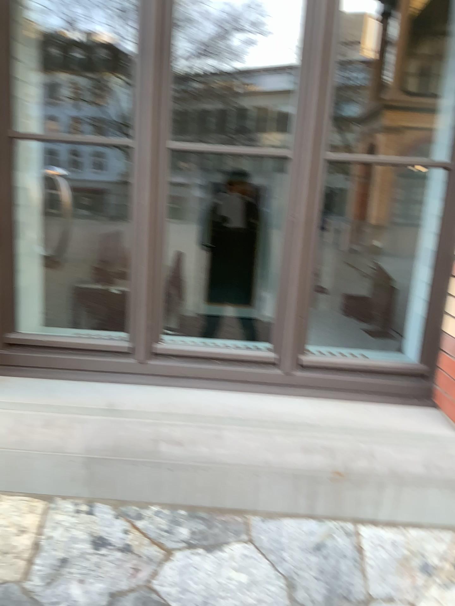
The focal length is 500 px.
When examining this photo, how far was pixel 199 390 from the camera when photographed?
186cm

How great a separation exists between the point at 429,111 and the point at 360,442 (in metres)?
3.32

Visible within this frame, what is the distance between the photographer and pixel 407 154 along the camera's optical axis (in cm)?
406

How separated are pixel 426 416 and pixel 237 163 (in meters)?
1.15

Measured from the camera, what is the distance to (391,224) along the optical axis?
3.99 meters

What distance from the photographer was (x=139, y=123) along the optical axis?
1796mm

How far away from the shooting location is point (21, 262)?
6.32 feet

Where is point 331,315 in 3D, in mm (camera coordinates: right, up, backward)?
(845, -149, -4023)

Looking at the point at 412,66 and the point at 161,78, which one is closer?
the point at 161,78

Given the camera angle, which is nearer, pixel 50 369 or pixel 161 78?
pixel 161 78

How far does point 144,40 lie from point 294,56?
20.6 inches

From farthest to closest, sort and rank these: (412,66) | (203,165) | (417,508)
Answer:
(412,66) > (203,165) > (417,508)

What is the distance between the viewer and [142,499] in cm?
171

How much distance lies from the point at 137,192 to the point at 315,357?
93 centimetres

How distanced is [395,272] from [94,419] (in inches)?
117

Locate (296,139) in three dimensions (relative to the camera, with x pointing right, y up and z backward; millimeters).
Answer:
(247, 556, -1777)

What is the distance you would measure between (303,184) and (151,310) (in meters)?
0.73

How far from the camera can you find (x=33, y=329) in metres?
1.97

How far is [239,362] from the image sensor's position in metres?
1.95

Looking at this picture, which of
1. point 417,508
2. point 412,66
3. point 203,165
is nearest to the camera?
point 417,508

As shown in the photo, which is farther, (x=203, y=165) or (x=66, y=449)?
(x=203, y=165)

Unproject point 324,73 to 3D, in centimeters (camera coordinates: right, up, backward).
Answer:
(35, 80, -179)

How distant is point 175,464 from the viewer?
5.48ft
